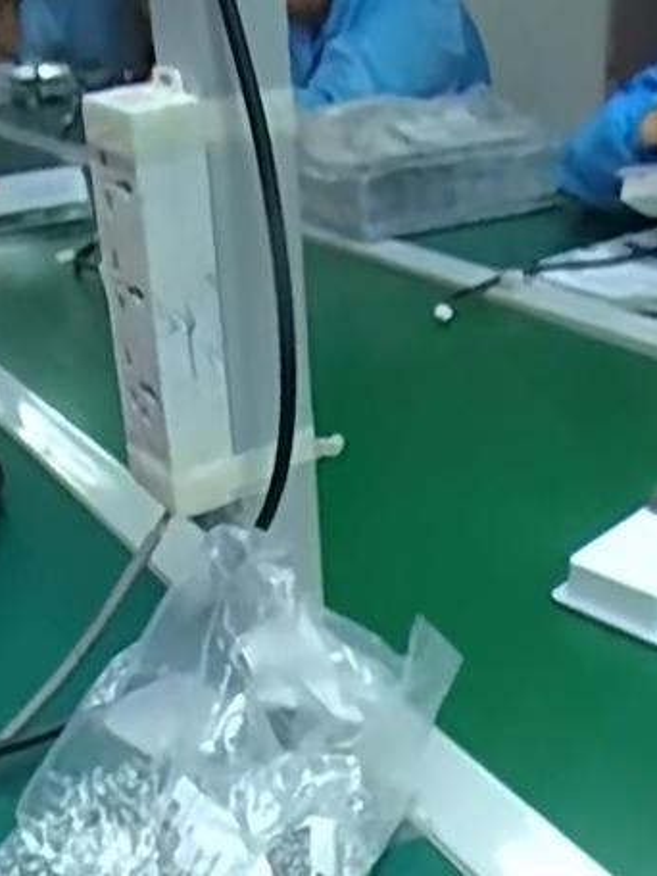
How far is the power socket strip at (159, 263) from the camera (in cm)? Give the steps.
Edge pixels: (139, 83), (188, 516)
Real span ≈ 18.4 cm
Span in pixels = √((188 − 139)² + (516 − 83)²) = 436 px
Focal length ≈ 1150 px
Distance = focal length × real span / span in pixels = 1150 × 18.4 / 436 = 48.5 cm
